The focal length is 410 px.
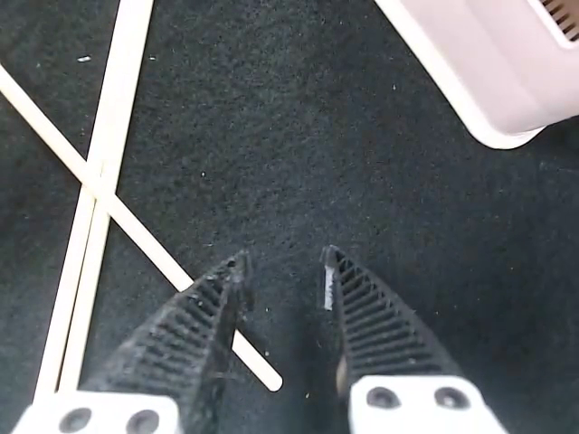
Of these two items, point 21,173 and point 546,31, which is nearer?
point 546,31

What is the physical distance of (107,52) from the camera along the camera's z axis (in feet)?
0.508

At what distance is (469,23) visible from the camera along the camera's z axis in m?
0.143

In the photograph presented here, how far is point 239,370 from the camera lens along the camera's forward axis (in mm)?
151

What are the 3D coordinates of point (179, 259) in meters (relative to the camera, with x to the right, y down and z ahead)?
(-0.039, 0.018, 0.152)

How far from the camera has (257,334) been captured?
0.503 ft

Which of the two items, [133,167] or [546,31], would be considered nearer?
[546,31]

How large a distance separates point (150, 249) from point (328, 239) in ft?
0.220

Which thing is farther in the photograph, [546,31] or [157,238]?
[157,238]

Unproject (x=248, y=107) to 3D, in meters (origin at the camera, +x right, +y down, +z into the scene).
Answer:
(-0.014, -0.041, 0.160)

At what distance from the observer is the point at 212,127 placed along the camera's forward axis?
157 millimetres

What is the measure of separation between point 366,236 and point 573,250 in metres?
0.090

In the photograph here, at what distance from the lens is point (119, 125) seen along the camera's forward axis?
15.3 cm

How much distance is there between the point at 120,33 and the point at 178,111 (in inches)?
1.41

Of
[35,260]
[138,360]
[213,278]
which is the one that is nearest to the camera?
[138,360]

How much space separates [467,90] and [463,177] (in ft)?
0.114

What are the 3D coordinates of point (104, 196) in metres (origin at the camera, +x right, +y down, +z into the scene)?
(-0.065, -0.006, 0.149)

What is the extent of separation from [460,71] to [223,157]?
0.325 ft

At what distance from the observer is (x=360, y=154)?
164mm

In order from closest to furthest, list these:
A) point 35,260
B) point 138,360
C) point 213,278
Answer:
1. point 138,360
2. point 213,278
3. point 35,260

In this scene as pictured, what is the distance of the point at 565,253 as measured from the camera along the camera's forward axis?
0.172 metres

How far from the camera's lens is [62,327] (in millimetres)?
144

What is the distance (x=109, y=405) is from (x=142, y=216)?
8.7cm
